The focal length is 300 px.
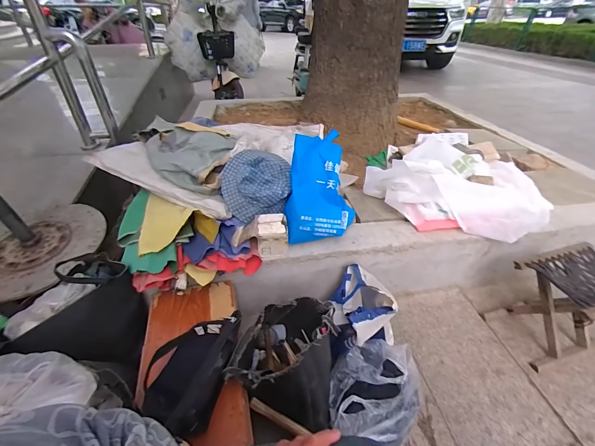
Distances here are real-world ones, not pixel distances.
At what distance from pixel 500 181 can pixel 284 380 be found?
105.8 cm

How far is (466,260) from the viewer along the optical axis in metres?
1.123

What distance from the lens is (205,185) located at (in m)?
1.108

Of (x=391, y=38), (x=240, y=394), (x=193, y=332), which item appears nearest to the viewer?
(x=240, y=394)

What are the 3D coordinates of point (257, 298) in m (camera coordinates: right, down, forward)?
(-0.141, 0.268, 1.061)

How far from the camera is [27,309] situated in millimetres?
912

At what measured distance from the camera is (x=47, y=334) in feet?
2.842

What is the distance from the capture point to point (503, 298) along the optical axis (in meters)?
1.115

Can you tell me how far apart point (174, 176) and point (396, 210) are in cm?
84.7

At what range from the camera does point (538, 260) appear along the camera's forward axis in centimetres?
90.9

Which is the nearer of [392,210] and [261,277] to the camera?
[261,277]

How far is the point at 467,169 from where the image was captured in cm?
119.8

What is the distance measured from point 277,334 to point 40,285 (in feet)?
2.786

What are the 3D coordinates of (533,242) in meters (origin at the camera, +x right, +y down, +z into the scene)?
(0.885, 0.073, 1.127)

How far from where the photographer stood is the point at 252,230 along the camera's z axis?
960 mm

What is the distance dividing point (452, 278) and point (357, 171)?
800 mm

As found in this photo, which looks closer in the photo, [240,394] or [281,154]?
[240,394]

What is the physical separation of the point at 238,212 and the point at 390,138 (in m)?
1.113

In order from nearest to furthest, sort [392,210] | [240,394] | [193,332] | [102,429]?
1. [102,429]
2. [240,394]
3. [193,332]
4. [392,210]

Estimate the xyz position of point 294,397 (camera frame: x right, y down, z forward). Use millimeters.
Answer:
(-8, 457, 787)

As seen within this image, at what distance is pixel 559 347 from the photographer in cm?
91.8

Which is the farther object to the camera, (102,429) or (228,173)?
(228,173)

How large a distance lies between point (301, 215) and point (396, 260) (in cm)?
40.0
